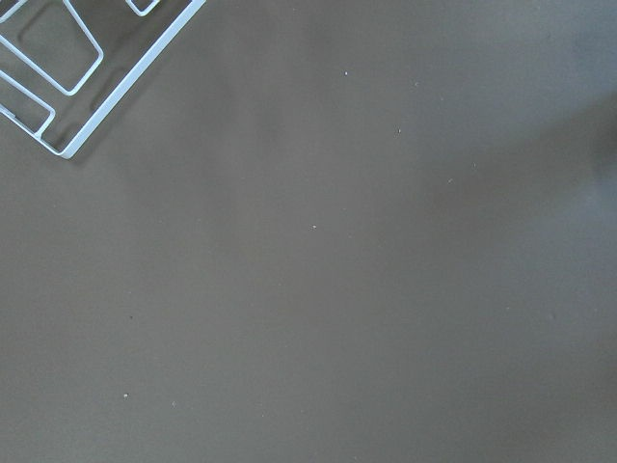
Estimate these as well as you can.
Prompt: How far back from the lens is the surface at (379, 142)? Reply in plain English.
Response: I'd say 0.377 m.

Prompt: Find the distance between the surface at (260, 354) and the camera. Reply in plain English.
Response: Somewhere near 0.363 m.

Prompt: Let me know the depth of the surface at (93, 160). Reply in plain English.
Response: The camera is 0.363 m from the surface at (93, 160).

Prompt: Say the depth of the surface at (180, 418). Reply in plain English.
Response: It's 0.357 m away.

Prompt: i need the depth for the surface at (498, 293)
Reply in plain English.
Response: 0.377 m or so.

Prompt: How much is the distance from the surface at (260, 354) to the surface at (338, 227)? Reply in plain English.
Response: approx 0.122 m

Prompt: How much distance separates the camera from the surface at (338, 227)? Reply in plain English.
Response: Around 0.372 m.

